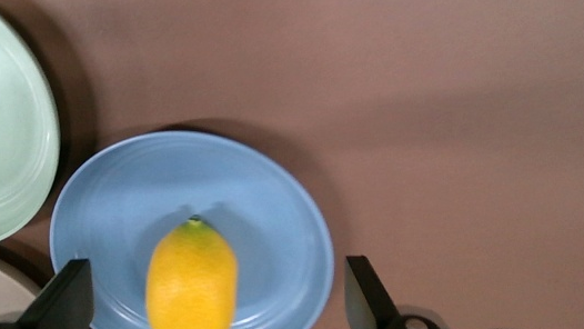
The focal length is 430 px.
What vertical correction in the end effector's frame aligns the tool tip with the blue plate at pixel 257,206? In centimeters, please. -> Move 2.5 centimeters down.
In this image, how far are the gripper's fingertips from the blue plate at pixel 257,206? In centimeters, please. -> It's 13.5 centimeters.
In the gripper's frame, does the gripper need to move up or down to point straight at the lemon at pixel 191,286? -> You'd move down.
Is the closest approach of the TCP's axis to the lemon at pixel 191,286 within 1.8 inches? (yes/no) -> no
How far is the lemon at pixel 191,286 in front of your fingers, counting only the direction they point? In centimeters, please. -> 9.1 centimeters more.
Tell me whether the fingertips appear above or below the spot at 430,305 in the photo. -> The fingertips appear above the spot at 430,305 in the photo.
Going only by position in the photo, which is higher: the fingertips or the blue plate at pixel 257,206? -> In the photo, the blue plate at pixel 257,206 appears higher than the fingertips.
